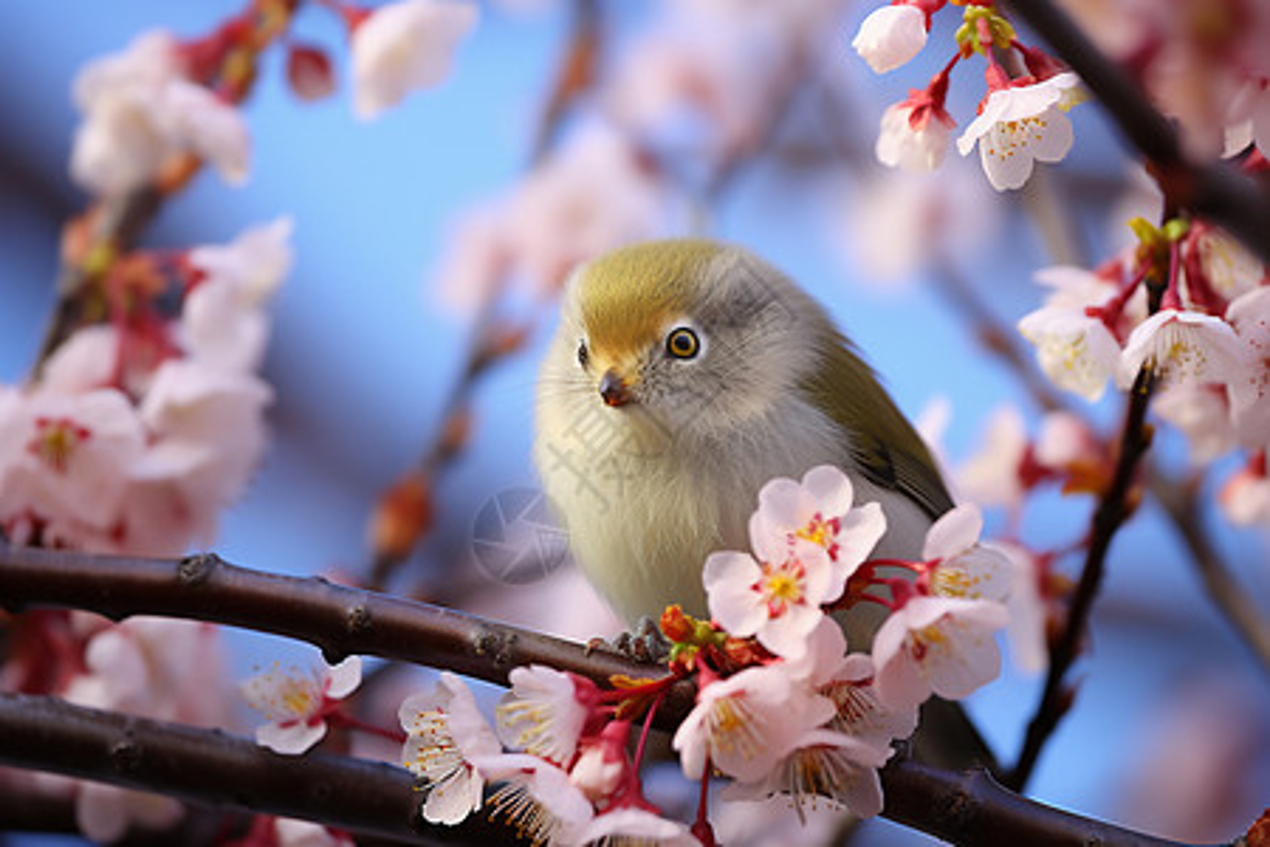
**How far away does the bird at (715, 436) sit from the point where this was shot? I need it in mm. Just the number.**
317

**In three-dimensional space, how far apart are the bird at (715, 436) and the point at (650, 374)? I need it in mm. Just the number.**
14

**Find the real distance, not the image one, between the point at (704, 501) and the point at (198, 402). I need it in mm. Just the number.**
90

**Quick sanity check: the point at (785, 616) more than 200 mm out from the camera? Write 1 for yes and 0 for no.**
1

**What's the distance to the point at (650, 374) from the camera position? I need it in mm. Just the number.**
321

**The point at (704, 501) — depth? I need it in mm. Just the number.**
312

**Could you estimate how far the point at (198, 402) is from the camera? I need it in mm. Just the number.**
346

